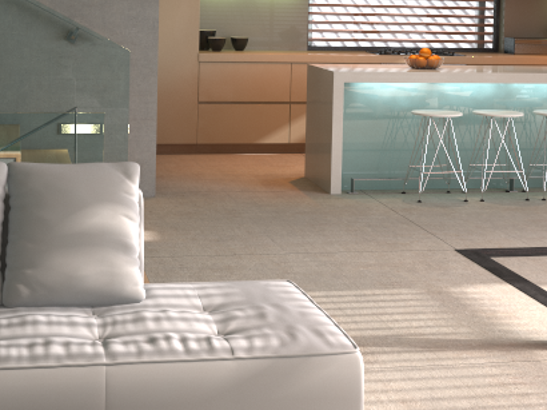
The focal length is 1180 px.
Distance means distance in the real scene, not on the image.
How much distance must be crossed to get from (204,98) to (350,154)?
80.9 inches

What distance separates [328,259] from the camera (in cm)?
666

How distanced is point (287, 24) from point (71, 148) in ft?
21.4

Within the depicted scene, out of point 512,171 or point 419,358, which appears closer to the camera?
point 419,358

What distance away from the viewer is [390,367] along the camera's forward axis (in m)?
4.85

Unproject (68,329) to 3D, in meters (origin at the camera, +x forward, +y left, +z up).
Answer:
(3.86, 0.66, -0.39)

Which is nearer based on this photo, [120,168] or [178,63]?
[120,168]

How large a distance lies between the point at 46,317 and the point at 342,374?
1.00 meters

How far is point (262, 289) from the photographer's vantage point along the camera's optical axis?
14.5ft

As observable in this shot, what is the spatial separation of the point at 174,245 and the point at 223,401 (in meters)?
3.32

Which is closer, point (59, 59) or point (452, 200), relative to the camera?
point (59, 59)

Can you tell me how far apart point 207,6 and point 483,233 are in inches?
174

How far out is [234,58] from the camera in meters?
10.4

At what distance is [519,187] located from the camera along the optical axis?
9188mm

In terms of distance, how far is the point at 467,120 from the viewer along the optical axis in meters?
9.00

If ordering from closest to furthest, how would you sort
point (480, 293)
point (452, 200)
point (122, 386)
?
point (122, 386) → point (480, 293) → point (452, 200)

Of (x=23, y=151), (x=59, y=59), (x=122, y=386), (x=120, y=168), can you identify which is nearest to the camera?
(x=122, y=386)

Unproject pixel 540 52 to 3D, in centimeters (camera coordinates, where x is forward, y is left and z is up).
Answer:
(1143, -261, 148)

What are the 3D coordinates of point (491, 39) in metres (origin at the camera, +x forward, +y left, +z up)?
(11.71, -2.19, 1.65)

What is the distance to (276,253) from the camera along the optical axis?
6.79 m

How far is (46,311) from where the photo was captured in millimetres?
4089

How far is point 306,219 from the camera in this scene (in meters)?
7.75

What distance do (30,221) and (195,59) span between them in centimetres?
637
